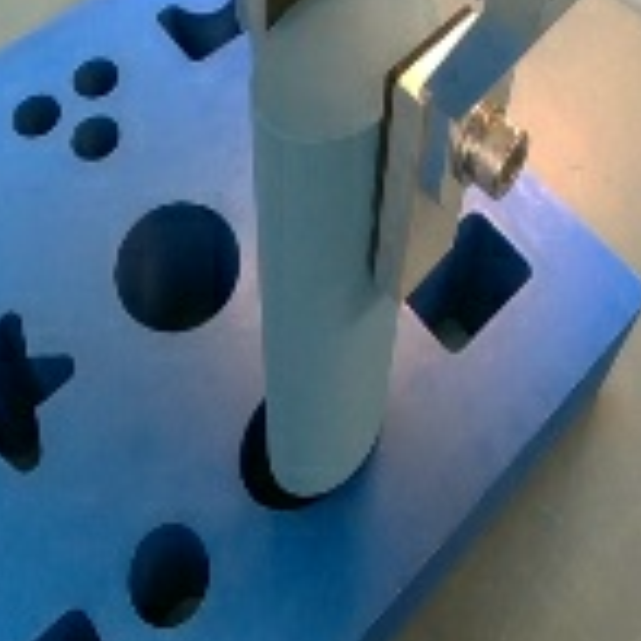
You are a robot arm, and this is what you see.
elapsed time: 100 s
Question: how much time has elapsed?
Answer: 100 seconds have elapsed.

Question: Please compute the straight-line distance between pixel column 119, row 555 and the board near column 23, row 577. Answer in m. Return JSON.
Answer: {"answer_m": 0.026}

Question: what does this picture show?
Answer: a light grey-blue cylinder is being held upright at a round hole in a blue block with variously shaped holes.

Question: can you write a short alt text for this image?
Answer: a pale cylinder held over a round hole in a blue shape-sorting block.

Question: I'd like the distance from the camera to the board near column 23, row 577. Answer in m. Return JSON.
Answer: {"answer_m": 0.186}

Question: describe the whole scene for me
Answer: a blue block with holes of different shapes, including round, star-like and rectangular ones, sits on a beige-grey surface. a pale grey-blue cylinder stands at one of the round holes, with a metal gripper part and a shiny bolt beside it. the image is a bit blurry.

